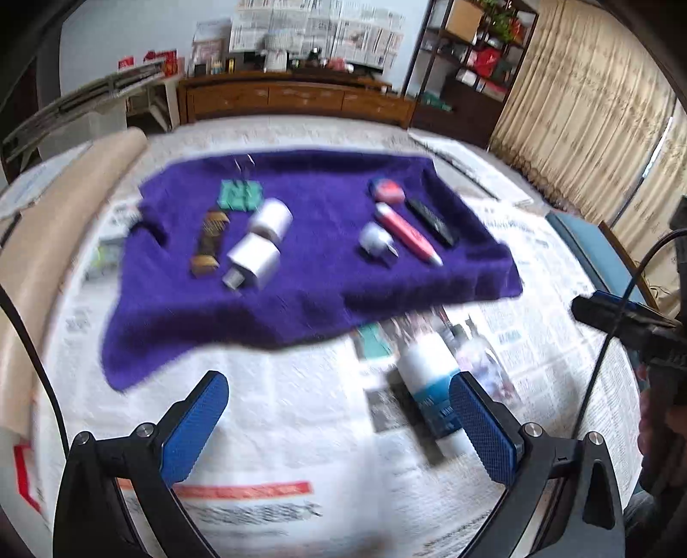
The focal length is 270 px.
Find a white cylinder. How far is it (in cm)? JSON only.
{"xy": [273, 219], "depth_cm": 20.1}
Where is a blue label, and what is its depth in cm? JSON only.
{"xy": [442, 421], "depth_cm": 13.2}
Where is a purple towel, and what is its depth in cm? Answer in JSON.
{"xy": [325, 289], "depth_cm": 16.0}
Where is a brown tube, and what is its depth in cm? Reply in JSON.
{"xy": [204, 262], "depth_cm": 18.4}
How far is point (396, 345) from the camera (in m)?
0.19
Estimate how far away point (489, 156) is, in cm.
208.1
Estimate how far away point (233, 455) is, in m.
0.12
